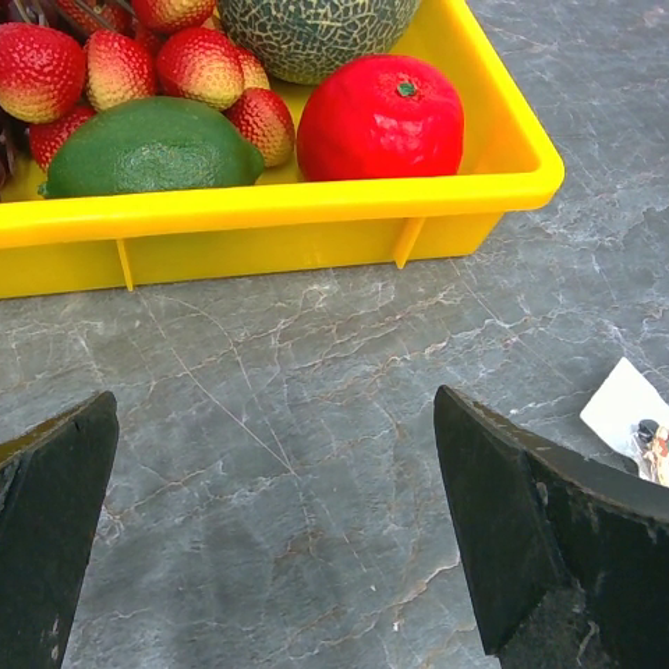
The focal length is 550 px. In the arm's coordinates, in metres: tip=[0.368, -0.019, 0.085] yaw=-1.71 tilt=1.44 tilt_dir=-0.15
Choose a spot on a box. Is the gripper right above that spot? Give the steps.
Box: at (21, 247)
Spot straight below the gripper: (263, 488)
Gap right in the picture ≈ -0.095 m
Gap up in the picture ≈ 0.075 m
Picture right, in the arm's axes = (cos(yaw), sin(yaw)) = (cos(-1.71), sin(-1.71)) = (-0.139, -0.990)
Picture up, in the arm's axes = (-sin(yaw), cos(yaw)) = (0.990, -0.139)
Move = gap right × picture right + gap up × picture up = -0.095 × (-0.139, -0.990) + 0.075 × (0.990, -0.139) = (0.087, 0.084) m
Goal = tip + move = (0.368, -0.019) + (0.087, 0.084) = (0.455, 0.065) m
Length of the move = √(0.087² + 0.084²) = 0.121 m
Lined up (within 0.02 m)? 0.121 ≥ 0.02, so no
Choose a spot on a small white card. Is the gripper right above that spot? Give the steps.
Small white card: at (626, 411)
Spot straight below the gripper: (263, 488)
Gap right in the picture ≈ 0.156 m
Gap up in the picture ≈ 0.035 m
Picture right, in the arm's axes = (cos(yaw), sin(yaw)) = (cos(-1.71), sin(-1.71)) = (-0.139, -0.990)
Picture up, in the arm's axes = (-sin(yaw), cos(yaw)) = (0.990, -0.139)
Move = gap right × picture right + gap up × picture up = 0.156 × (-0.139, -0.990) + 0.035 × (0.990, -0.139) = (0.013, -0.159) m
Goal = tip + move = (0.368, -0.019) + (0.013, -0.159) = (0.381, -0.178) m
Length of the move = √(0.013² + (-0.159)²) = 0.160 m
Lined up (within 0.02 m)? 0.160 ≥ 0.02, so no
